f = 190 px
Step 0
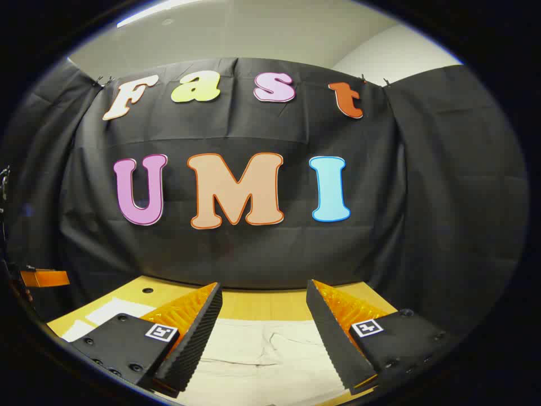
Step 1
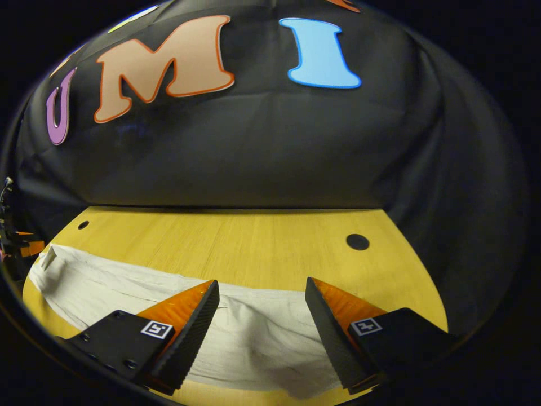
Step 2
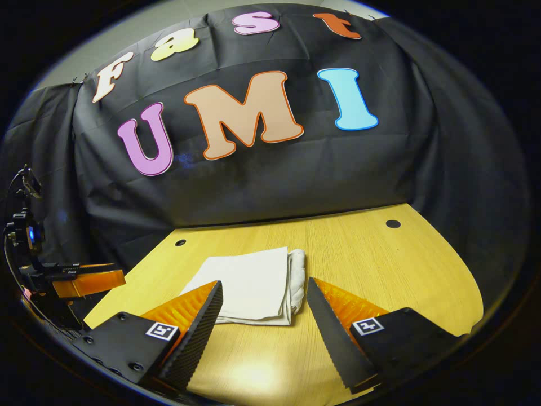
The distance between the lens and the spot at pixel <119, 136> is 58.3 centimetres.
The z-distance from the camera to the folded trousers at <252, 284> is 37.5 centimetres.
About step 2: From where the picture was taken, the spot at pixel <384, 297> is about 28.2 centimetres away.
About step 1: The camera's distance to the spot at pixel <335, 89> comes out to 27.2 centimetres.
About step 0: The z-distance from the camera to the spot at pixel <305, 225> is 65.8 centimetres.
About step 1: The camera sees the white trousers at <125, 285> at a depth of 20.6 centimetres.
